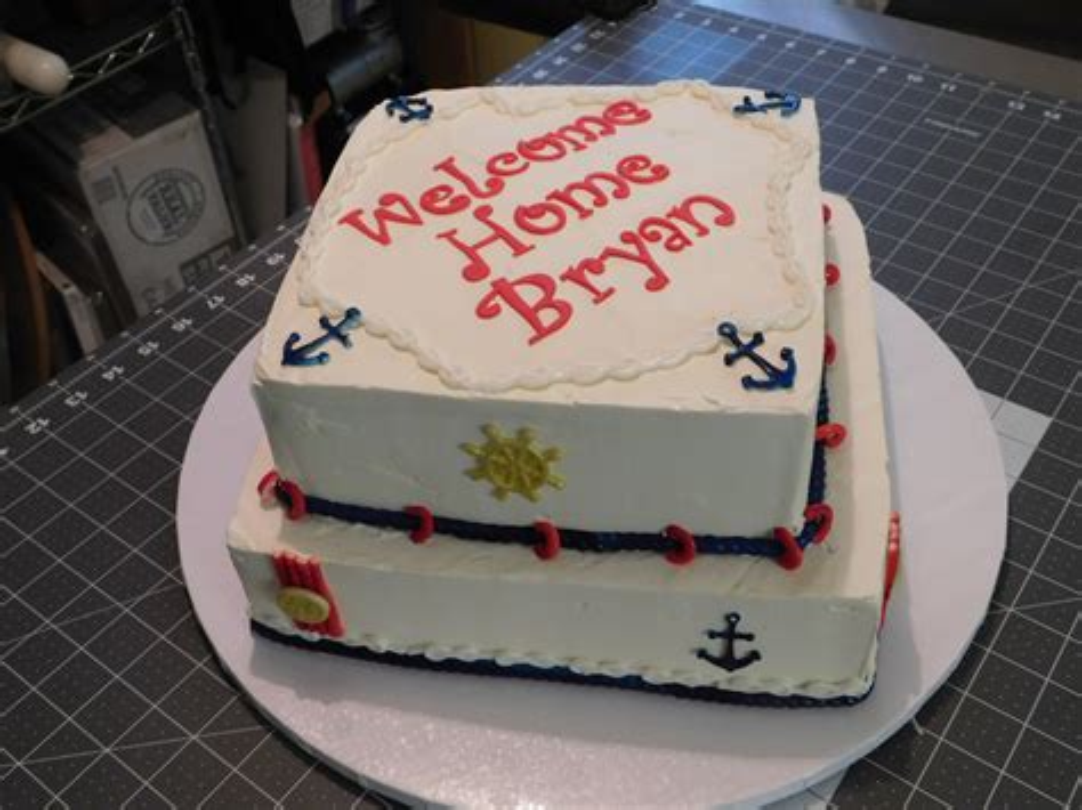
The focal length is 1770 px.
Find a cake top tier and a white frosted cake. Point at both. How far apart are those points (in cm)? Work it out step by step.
Cake top tier: at (567, 233), depth ≈ 82.6 cm
White frosted cake: at (576, 402), depth ≈ 74.4 cm
Offset in the image plane ≈ 7.9 cm
Depth offset = 82.6 - 74.4 = 8.2 cm
Total distance = sqrt(offset in the image plane^2 + depth offset^2) = sqrt(7.9^2 + 8.2^2) = 11.4 cm
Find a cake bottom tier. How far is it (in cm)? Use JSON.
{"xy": [622, 587], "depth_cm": 79.2}
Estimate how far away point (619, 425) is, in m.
0.747
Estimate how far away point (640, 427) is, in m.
0.746
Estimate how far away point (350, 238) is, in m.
0.831
